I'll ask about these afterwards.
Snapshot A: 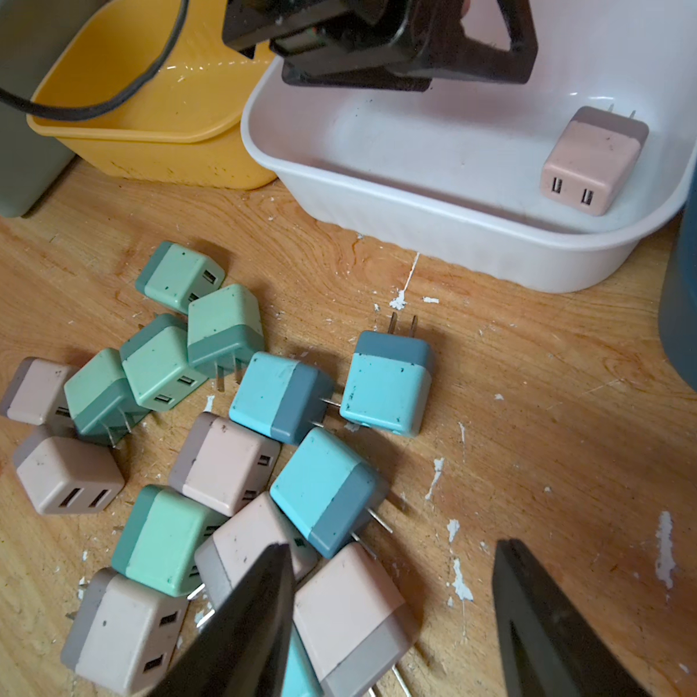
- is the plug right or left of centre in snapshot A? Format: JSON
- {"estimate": "right"}
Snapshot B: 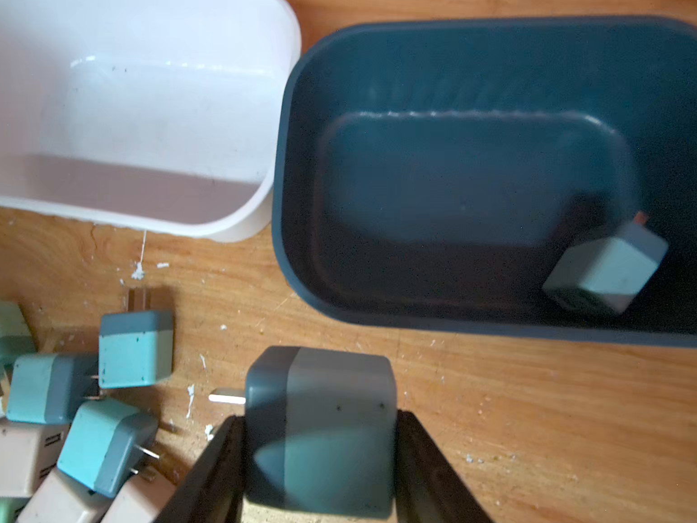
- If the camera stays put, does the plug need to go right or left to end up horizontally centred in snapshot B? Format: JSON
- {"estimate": "right"}
